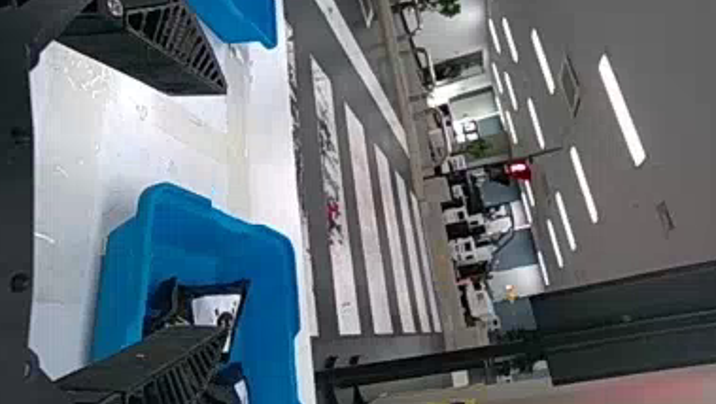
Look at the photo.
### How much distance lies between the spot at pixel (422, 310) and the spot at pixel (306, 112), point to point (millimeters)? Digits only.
3310

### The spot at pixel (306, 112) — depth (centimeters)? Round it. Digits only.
307

